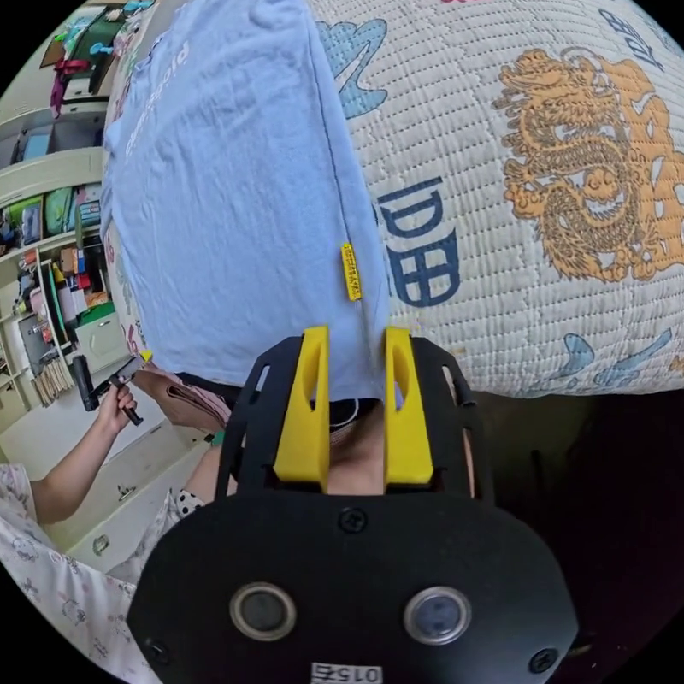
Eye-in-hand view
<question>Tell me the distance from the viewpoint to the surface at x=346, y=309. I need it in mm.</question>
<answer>Approximately 172mm.</answer>
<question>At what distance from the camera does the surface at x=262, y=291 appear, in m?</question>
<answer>Approximately 0.196m.</answer>
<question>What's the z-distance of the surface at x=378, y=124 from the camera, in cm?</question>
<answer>Approximately 11.9cm.</answer>
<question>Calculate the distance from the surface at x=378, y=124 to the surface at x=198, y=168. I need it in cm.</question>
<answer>Approximately 17.4cm.</answer>
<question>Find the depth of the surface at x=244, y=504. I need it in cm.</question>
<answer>Approximately 4.8cm.</answer>
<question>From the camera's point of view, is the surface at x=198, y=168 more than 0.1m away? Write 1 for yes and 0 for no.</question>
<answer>1</answer>
